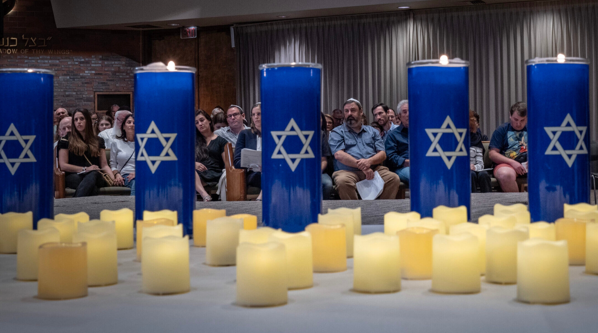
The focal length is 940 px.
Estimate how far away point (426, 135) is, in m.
1.031
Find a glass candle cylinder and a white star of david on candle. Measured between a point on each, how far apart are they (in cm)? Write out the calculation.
Glass candle cylinder: pixel (166, 141), depth ≈ 104.2 cm
White star of david on candle: pixel (557, 145), depth ≈ 101.7 cm
Gap in the image plane ≈ 42.9 cm
Depth gap = 104.2 - 101.7 = 2.5 cm
Total distance = √(gap in the image plane² + depth gap²) = √(42.9² + 2.5²) = 43.0 cm
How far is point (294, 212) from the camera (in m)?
0.992
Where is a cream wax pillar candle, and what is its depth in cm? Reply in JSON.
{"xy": [543, 272], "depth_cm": 78.5}
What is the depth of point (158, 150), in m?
1.040
